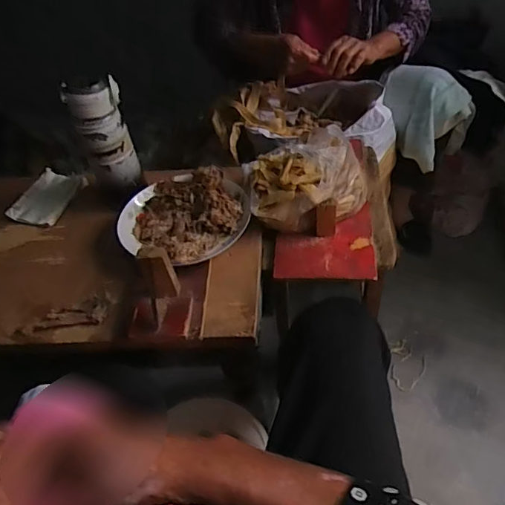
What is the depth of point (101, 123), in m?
0.71
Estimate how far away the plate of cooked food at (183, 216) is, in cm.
75.9
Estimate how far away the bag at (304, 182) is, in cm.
78.9
